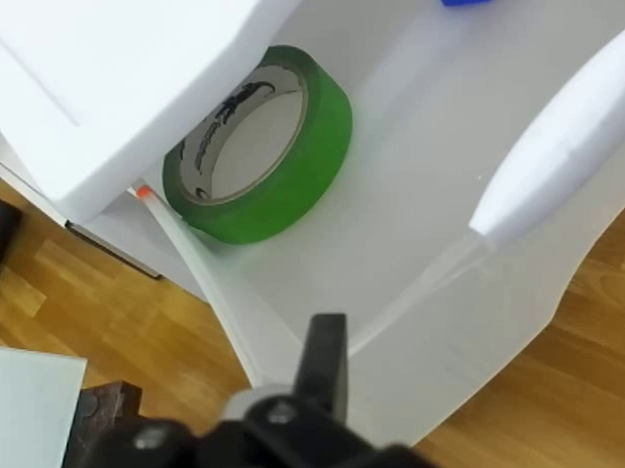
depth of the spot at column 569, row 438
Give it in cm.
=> The camera is 45.6 centimeters from the spot at column 569, row 438.
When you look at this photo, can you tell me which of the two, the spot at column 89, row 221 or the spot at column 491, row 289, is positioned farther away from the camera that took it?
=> The spot at column 89, row 221 is farther.
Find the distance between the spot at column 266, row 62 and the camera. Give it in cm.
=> Around 39.3 centimeters.
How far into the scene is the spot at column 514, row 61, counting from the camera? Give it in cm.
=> Roughly 33.9 centimeters from the viewpoint.
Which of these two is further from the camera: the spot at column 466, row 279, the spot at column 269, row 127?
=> That would be the spot at column 269, row 127.
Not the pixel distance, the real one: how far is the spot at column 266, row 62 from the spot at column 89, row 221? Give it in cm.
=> 12.6 centimeters or so.
